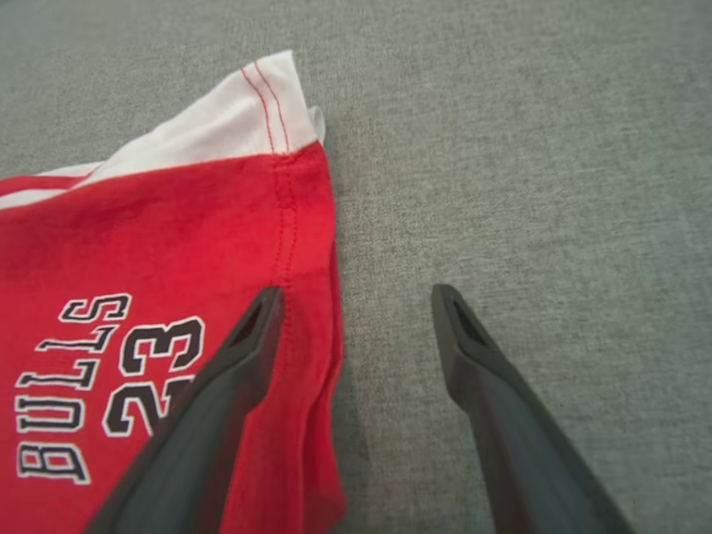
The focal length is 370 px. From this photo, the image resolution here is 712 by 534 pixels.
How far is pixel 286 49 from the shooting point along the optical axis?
14.4cm

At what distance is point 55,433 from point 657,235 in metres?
0.178

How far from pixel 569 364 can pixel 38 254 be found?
16.4cm

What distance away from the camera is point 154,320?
0.110m

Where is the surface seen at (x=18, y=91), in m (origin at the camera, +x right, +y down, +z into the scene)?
(-0.168, -0.088, 0.173)

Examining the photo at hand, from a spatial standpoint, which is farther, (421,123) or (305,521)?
(421,123)

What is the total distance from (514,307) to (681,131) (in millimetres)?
76

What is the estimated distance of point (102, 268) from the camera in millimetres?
117

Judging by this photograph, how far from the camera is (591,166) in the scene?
4.46 inches

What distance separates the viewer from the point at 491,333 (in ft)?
0.337

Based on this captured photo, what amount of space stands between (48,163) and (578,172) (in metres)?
0.199

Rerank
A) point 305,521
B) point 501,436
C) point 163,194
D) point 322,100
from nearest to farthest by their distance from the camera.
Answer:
point 501,436 < point 305,521 < point 163,194 < point 322,100

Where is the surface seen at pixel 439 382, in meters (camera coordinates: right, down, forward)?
(0.022, 0.031, 0.100)

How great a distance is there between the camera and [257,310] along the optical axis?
90mm

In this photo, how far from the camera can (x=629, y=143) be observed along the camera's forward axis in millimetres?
114

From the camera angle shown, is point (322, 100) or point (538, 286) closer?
point (538, 286)

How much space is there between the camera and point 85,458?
0.098 metres

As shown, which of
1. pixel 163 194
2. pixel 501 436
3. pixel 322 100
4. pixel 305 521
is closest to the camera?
pixel 501 436

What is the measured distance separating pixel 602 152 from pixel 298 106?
0.301ft

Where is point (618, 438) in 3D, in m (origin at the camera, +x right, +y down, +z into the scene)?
(0.065, 0.042, 0.093)

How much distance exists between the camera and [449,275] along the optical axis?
109 millimetres

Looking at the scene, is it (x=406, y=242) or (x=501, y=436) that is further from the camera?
(x=406, y=242)
